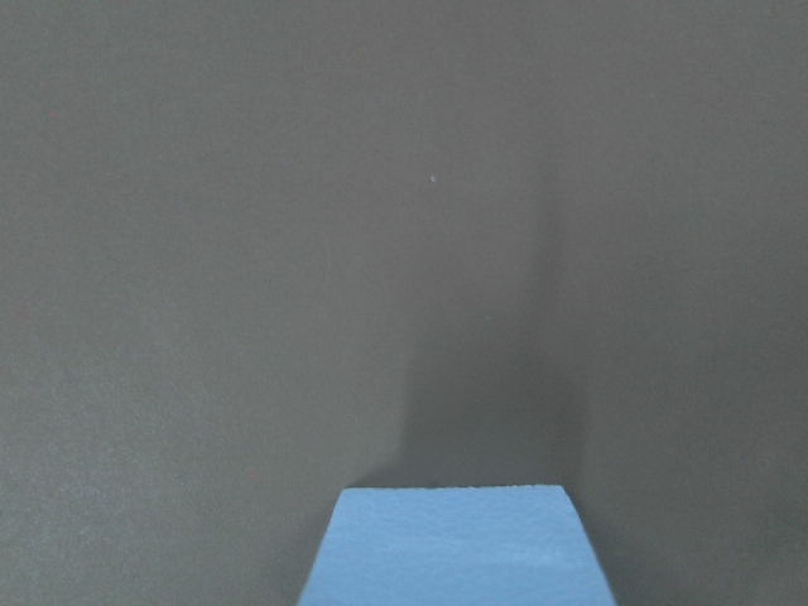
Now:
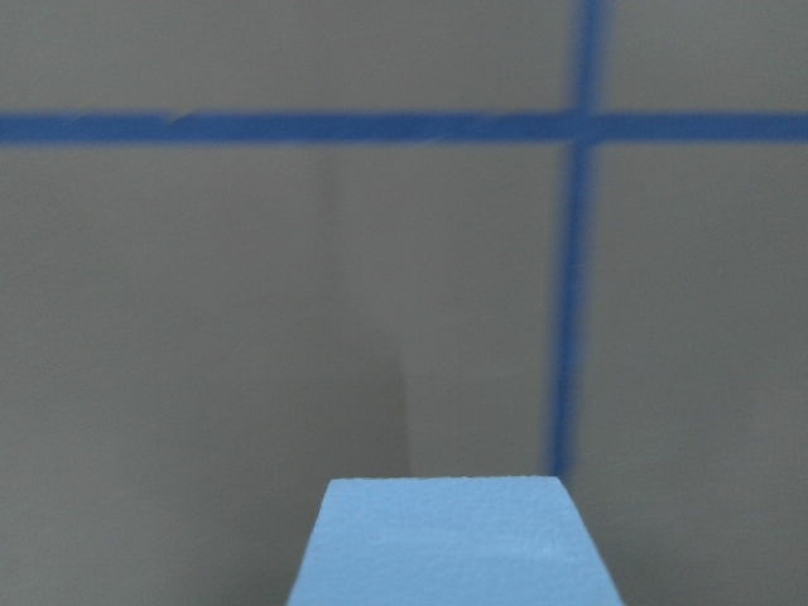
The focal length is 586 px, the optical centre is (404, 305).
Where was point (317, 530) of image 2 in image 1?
moved
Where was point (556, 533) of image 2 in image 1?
moved
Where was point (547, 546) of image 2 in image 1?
moved
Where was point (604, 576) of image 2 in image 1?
moved
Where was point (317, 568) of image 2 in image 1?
moved
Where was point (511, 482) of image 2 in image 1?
moved
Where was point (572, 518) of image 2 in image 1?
moved
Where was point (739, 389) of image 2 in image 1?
out of view
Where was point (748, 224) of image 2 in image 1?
out of view
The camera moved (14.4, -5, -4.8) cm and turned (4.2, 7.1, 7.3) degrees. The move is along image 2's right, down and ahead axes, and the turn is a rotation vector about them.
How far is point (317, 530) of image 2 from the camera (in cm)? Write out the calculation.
Same point in image 1: it moved, so can't triangulate
Depth ≈ 12.5 cm
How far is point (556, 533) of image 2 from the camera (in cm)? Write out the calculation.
Same point in image 1: it moved, so can't triangulate
Depth ≈ 12.2 cm
